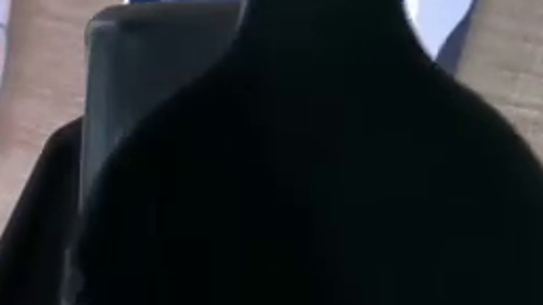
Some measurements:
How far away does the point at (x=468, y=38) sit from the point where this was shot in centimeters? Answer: 23.6
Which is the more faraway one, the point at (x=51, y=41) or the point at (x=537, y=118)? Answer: point at (x=51, y=41)
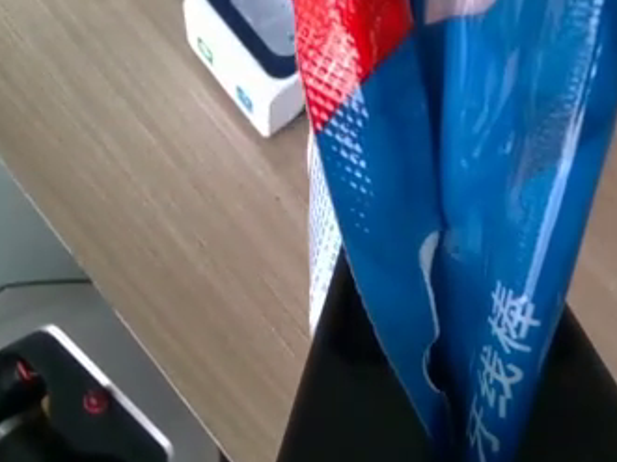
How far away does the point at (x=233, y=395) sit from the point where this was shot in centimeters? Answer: 38.6
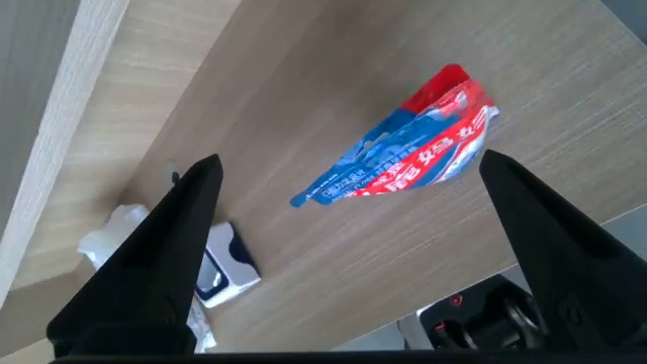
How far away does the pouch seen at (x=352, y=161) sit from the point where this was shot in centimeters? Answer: 22.9
